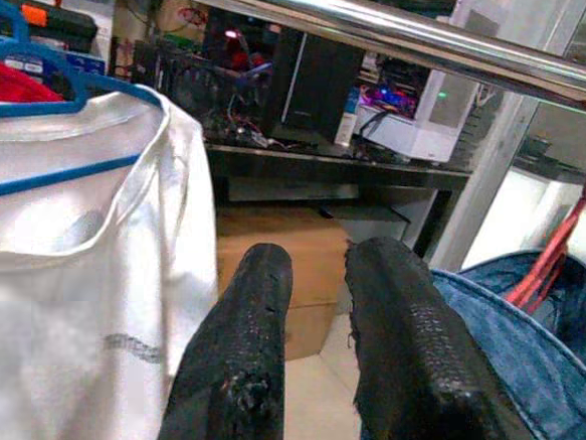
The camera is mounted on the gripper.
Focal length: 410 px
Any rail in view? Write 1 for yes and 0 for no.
1
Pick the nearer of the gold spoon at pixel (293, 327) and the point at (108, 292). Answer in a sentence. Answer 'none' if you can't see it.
none
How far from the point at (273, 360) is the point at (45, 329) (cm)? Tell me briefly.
Roughly 29.7cm in a straight line.
